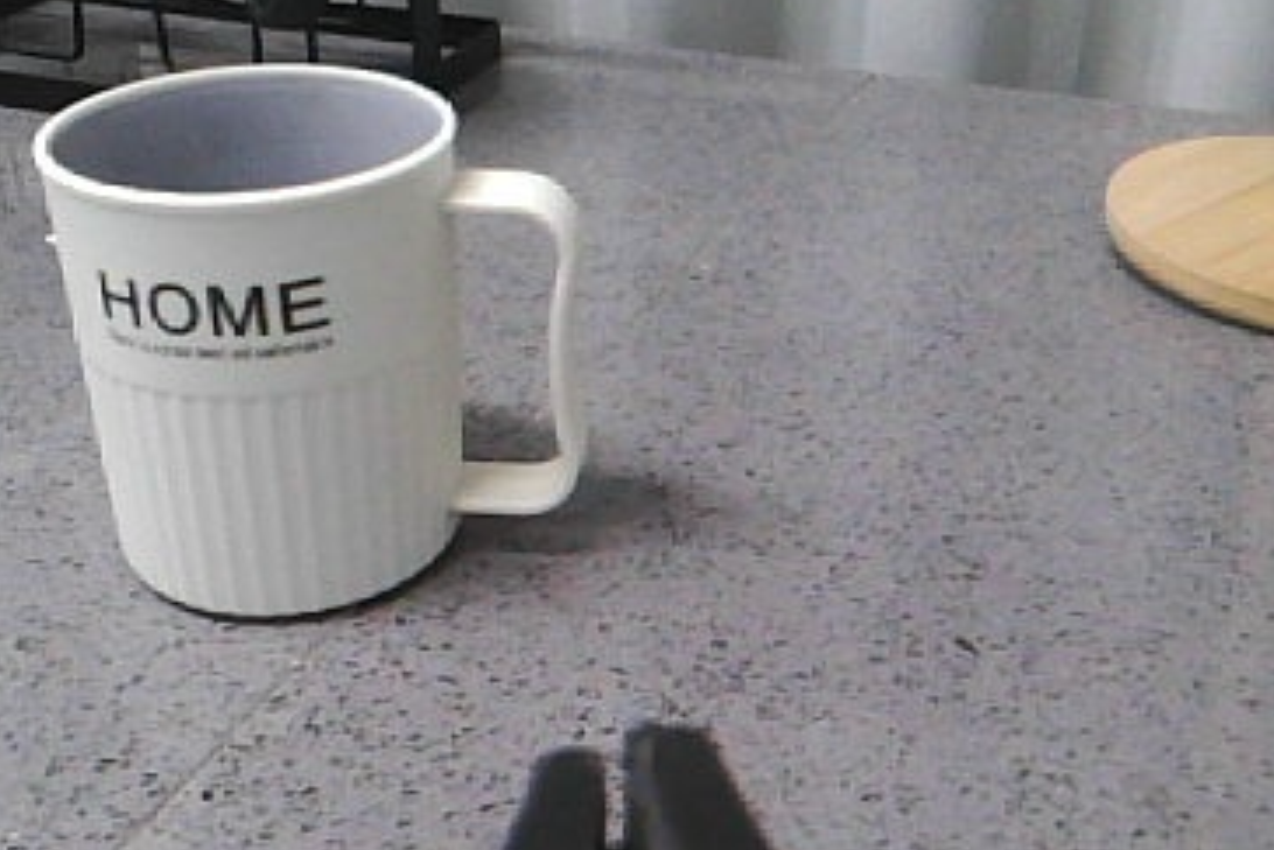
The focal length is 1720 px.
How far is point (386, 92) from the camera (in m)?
0.368
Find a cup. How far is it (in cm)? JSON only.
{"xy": [250, 211], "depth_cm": 31.2}
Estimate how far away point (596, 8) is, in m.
0.745
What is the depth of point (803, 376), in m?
0.462
